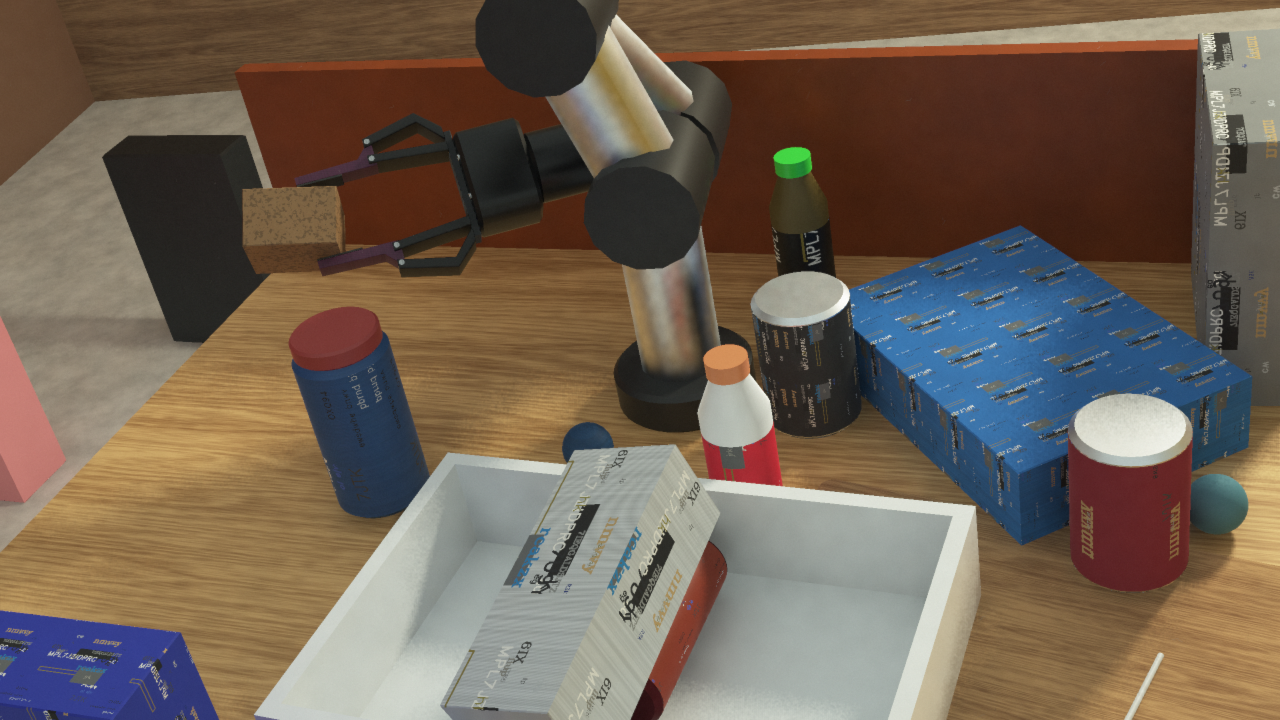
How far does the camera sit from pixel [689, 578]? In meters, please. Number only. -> 0.960
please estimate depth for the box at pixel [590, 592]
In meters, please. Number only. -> 0.896
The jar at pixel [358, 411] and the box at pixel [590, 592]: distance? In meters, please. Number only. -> 0.317
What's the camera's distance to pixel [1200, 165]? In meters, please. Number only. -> 1.159
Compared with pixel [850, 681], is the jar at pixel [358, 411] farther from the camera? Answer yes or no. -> Yes
